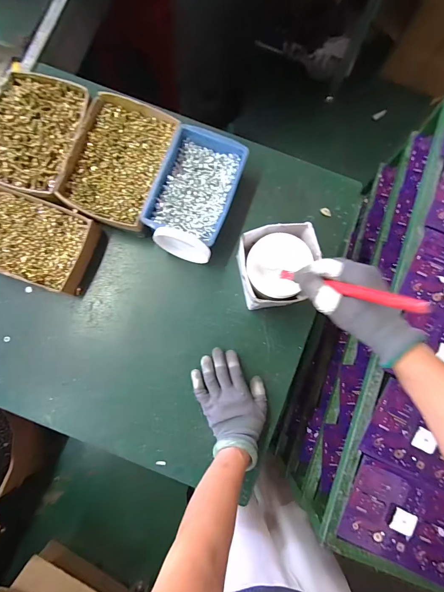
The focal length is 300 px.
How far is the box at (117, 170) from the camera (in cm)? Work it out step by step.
Edge pixels: (138, 102), (95, 220)
Actual span parallel to the image plane: about 23.7 cm
Apparent span = sqrt((138 - 95)^2 + (220 - 102)^2) = 126 px
Depth = focal length * actual span / apparent span = 300 * 23.7 / 126 = 56.4 cm
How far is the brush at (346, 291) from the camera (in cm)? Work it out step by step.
Edge pixels: (280, 272), (430, 310)
Actual span parallel to the image plane: about 19.8 cm
Apparent span = sqrt((430 - 280)^2 + (310 - 272)^2) = 155 px
Depth = focal length * actual span / apparent span = 300 * 19.8 / 155 = 38.3 cm
